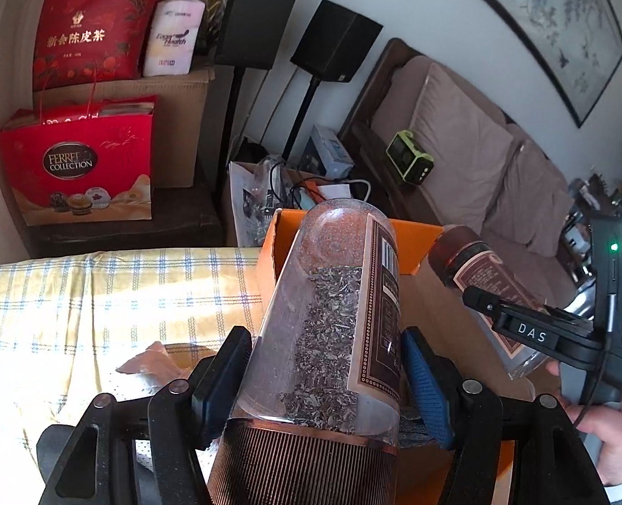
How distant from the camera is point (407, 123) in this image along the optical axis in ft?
2.528

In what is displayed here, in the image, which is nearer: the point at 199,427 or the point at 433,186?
the point at 199,427

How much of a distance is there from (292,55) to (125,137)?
0.590 meters

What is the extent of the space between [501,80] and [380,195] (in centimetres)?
95.1

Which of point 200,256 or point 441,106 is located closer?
point 200,256

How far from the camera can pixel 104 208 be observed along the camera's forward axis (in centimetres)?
43.4

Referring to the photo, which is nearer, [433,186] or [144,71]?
[144,71]

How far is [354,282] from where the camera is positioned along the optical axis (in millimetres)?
109

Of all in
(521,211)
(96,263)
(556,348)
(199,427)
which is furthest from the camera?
(521,211)

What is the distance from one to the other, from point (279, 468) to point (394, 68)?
1043 mm

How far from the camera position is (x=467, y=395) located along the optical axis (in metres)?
0.065

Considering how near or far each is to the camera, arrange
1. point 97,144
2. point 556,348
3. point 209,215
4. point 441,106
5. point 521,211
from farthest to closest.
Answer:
point 521,211, point 441,106, point 209,215, point 97,144, point 556,348

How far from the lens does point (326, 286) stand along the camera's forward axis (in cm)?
11.0

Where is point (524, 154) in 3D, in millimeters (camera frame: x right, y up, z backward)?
(980, 468, -963)

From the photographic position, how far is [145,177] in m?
0.432

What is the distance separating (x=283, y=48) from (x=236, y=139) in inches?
13.21

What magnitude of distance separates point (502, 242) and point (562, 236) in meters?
1.008

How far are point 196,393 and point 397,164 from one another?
0.721m

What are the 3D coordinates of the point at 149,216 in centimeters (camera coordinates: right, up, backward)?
(-33.0, 7.5, -50.1)

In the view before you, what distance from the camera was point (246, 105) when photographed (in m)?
0.794

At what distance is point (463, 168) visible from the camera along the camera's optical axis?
821mm

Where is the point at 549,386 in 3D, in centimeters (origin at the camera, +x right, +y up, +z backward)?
(46.3, -26.2, -34.9)

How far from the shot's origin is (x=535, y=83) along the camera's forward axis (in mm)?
879
